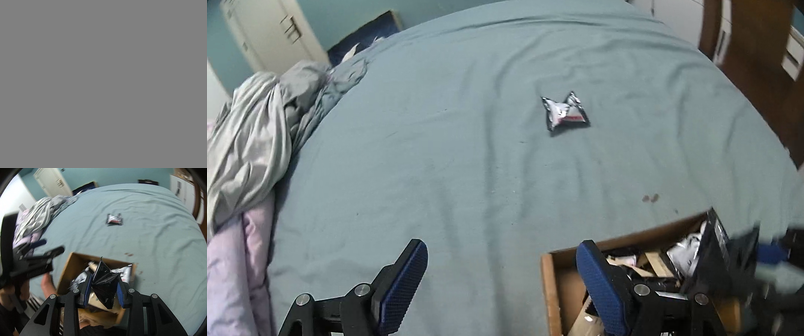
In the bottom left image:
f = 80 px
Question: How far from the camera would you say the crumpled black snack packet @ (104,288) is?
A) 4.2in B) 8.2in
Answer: A)

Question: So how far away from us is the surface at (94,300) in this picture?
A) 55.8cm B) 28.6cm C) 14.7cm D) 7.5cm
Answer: C)

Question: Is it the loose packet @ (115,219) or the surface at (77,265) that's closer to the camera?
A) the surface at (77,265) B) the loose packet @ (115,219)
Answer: A)

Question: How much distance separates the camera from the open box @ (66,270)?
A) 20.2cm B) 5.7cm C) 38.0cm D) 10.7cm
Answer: A)

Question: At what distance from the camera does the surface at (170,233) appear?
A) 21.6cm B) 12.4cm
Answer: A)

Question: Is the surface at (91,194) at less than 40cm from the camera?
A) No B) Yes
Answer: A)

